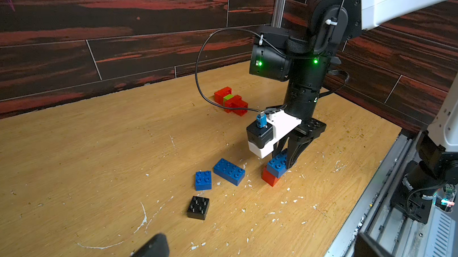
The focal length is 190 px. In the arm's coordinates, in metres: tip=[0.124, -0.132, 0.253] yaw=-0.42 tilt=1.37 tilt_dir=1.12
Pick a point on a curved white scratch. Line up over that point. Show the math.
Curved white scratch: at (144, 220)
Where the gripper would land: below the picture
Offset right in the picture ≈ -0.164 m
Offset up in the picture ≈ 0.130 m
Picture right, in the arm's axes = (cos(yaw), sin(yaw)) = (cos(-0.42), sin(-0.42)) = (0.913, -0.408)
Picture up, in the arm's axes = (-sin(yaw), cos(yaw)) = (0.408, 0.913)
Move = offset right × picture right + offset up × picture up = -0.164 × (0.913, -0.408) + 0.130 × (0.408, 0.913) = (-0.097, 0.186) m
Goal = tip + move = (0.124, -0.132) + (-0.097, 0.186) = (0.027, 0.054) m
Length of the move = √((-0.097)² + 0.186²) = 0.210 m
Lined up already (within 0.02 m)? 0.210 ≥ 0.02, so no
